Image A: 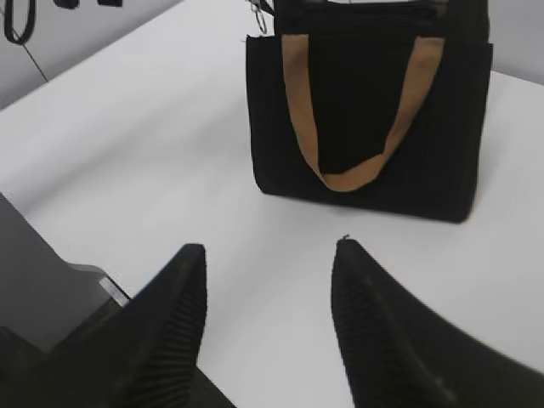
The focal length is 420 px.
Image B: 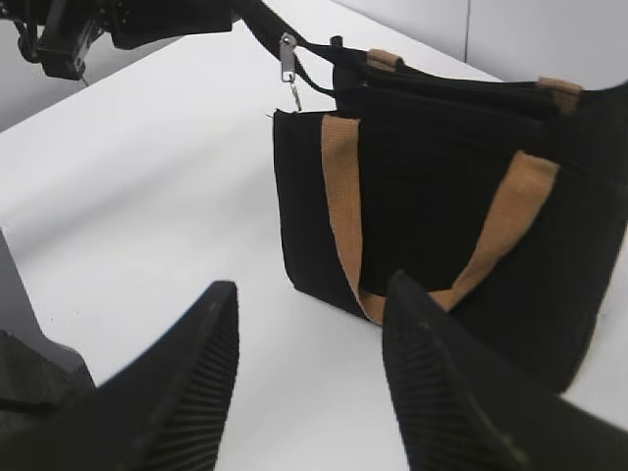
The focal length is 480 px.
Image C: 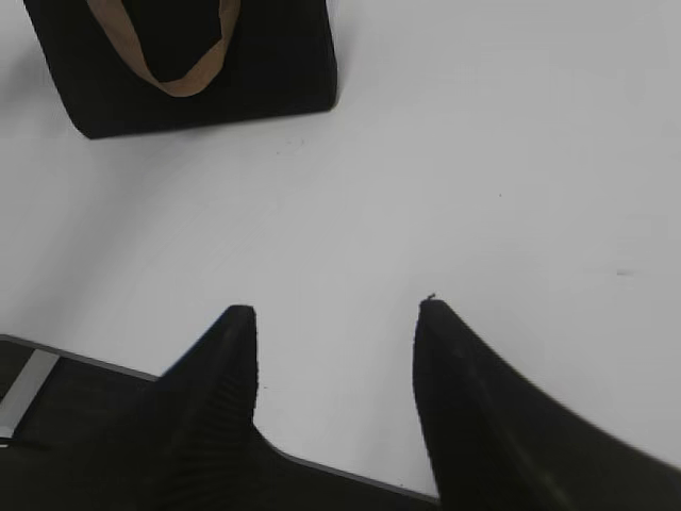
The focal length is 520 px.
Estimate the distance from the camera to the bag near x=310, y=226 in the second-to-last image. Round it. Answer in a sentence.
The camera is 37 cm from the bag near x=310, y=226 in the second-to-last image.
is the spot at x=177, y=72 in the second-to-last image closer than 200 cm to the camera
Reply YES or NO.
YES
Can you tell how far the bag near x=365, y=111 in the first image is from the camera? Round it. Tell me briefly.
Roughly 39 cm from the viewpoint.
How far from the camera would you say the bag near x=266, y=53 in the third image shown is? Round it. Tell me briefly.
Looks like 40 cm.
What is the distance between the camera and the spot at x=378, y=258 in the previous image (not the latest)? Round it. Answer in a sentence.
It's about 34 cm away.
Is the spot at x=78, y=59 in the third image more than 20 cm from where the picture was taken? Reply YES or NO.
YES
